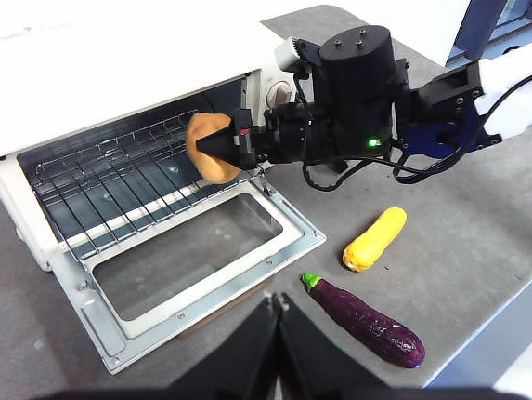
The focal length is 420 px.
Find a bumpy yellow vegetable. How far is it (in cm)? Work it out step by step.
Pixel: (361, 253)
Edge pixels: (367, 230), (385, 248)
Size in pixels = √((385 − 367)² + (248 − 230)²) = 25 px
Real size ≈ 3.2 cm
Distance from the camera = focal length × real size / size in pixels = 420 × 3.2 / 25 = 53.8 cm
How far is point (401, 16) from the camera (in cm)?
132.5
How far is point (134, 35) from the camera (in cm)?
49.0
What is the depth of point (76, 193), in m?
0.548
